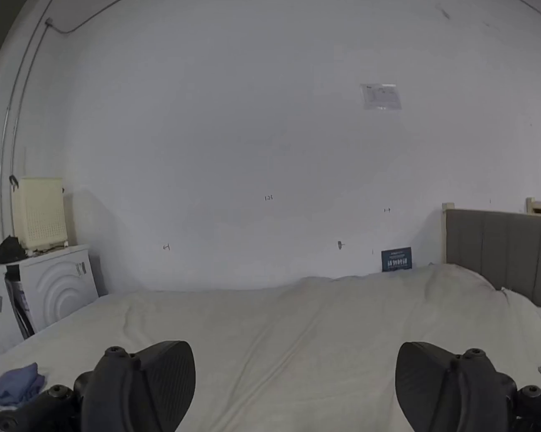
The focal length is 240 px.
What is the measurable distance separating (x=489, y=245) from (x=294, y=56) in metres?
1.356

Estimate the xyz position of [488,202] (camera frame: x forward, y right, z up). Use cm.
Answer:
(101.7, 131.5, 11.6)

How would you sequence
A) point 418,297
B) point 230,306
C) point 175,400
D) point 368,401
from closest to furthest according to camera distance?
point 175,400 < point 368,401 < point 418,297 < point 230,306

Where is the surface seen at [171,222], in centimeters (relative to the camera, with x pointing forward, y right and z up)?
(130.2, -57.5, -2.7)

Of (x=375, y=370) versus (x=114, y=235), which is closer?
(x=375, y=370)

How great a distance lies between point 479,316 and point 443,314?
0.397ft

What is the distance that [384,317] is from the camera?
640mm

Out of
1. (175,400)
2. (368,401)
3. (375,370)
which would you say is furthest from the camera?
(375,370)

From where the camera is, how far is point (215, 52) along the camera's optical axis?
1231 mm

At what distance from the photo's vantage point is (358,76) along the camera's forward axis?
112.2cm

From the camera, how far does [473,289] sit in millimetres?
613

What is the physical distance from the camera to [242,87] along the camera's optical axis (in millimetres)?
1215

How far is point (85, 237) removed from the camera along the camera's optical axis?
142.7 centimetres

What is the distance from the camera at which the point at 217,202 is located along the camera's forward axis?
1256mm

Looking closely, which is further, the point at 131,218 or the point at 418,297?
the point at 131,218

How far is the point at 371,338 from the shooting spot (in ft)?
1.811

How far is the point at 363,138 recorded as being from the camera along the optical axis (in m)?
1.135

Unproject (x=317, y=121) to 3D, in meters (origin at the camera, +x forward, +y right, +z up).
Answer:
(1.166, 0.239, 0.503)

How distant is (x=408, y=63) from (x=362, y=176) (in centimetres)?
81.1

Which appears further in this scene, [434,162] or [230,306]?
[434,162]

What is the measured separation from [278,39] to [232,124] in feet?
2.033

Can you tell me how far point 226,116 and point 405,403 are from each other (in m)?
1.360

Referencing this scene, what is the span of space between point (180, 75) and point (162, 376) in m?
1.619
